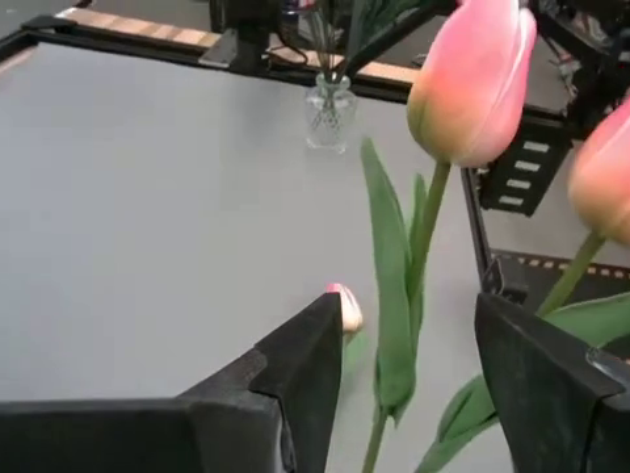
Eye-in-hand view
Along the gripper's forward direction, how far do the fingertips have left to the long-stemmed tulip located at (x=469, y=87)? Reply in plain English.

About 0.015 meters.

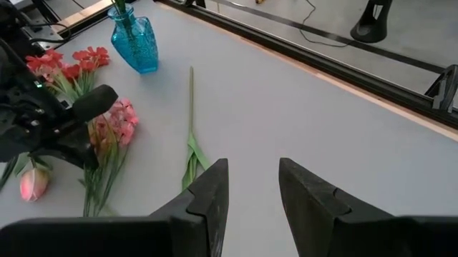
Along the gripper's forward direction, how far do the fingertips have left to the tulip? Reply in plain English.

About 0.207 meters.

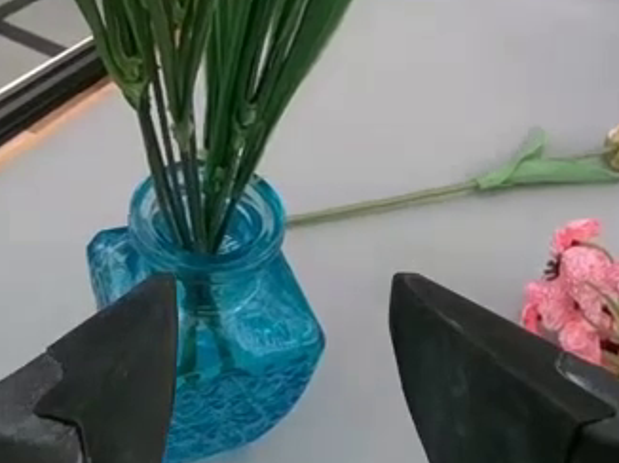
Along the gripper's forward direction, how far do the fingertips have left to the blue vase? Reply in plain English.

About 0.072 meters.

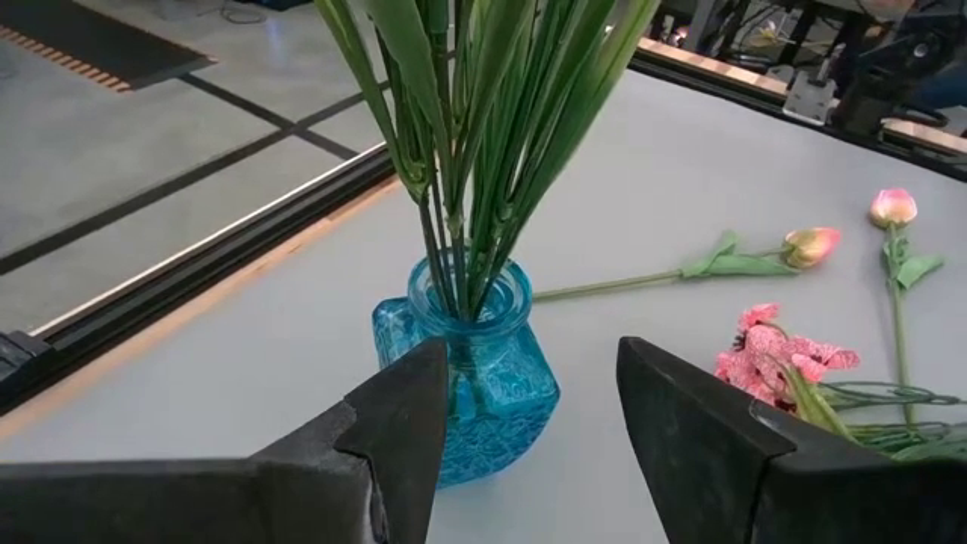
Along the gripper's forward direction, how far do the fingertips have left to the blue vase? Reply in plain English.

About 0.067 meters.

